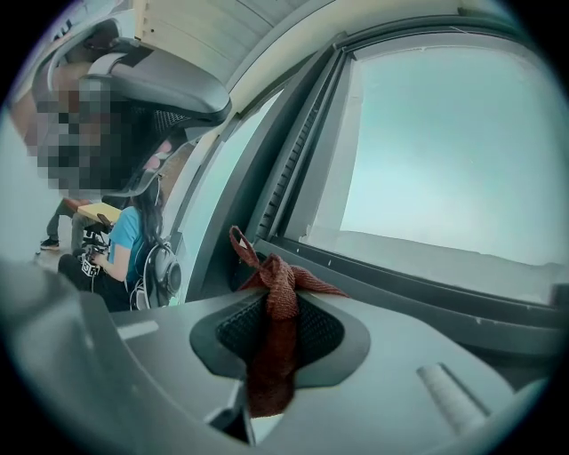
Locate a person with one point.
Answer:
(124, 242)

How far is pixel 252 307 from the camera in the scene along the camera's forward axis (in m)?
0.074

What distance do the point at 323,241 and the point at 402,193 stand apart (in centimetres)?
12.6

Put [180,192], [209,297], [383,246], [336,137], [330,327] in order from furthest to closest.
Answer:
[180,192]
[336,137]
[209,297]
[383,246]
[330,327]

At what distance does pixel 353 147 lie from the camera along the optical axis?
0.209 meters

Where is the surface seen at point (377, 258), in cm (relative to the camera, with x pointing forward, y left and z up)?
(13.6, -10.8, -4.1)

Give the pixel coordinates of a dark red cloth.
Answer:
(267, 373)

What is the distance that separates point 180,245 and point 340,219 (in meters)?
1.697

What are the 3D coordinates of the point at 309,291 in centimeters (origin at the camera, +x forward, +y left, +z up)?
(9.3, -1.9, -5.1)

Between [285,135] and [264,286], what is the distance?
225 mm

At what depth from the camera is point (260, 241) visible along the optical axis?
15.4 centimetres

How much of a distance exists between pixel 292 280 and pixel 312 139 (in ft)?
0.686

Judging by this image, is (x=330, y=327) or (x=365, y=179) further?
(x=365, y=179)

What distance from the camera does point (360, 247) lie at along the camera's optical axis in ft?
0.505

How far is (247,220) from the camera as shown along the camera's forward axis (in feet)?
0.604

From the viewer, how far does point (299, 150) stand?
0.610 feet

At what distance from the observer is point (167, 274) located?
0.535 metres

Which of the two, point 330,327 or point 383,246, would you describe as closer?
point 330,327

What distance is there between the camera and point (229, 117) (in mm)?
1736
